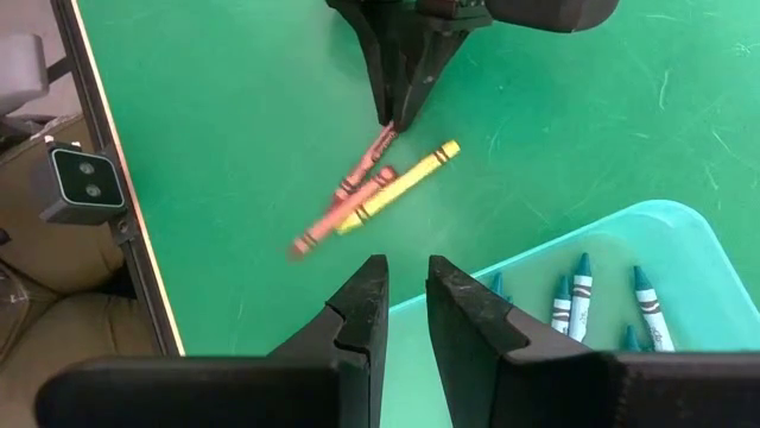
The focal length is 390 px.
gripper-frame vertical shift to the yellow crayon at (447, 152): 0.5 cm up.
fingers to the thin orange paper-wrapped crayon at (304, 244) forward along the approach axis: 13.7 cm.
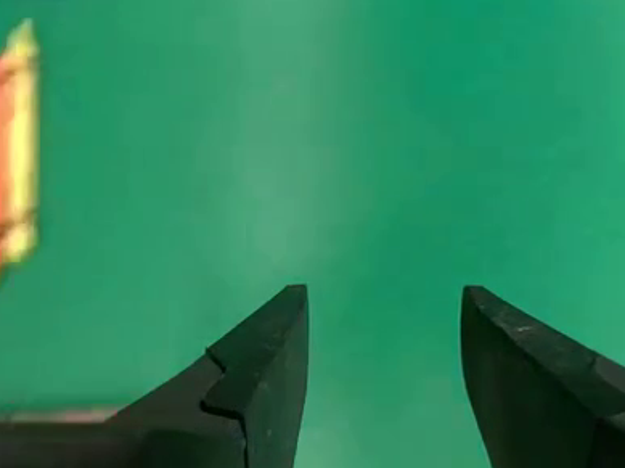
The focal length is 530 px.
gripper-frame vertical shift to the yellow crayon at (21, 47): 4.9 cm up.
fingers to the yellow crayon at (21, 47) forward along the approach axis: 12.4 cm.
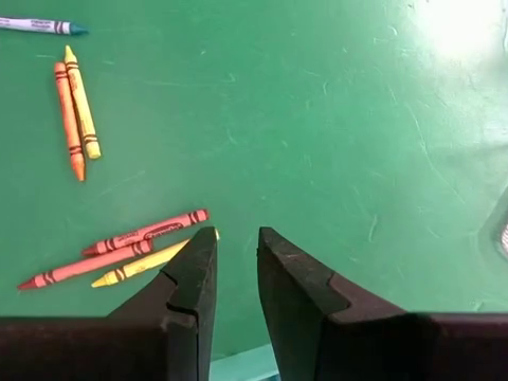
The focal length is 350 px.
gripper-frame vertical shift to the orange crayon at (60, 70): 4.8 cm up.
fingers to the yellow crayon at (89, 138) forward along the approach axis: 14.9 cm.
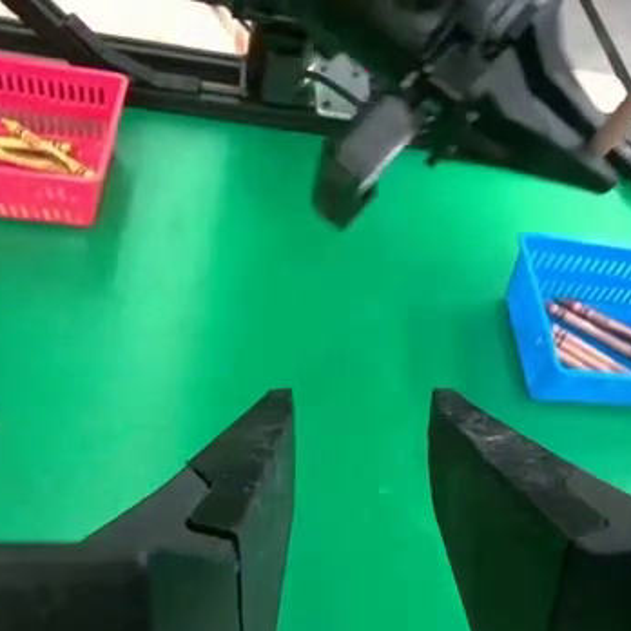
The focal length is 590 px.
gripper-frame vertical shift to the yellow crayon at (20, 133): 3.4 cm up.
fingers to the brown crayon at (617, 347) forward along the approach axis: 30.0 cm.
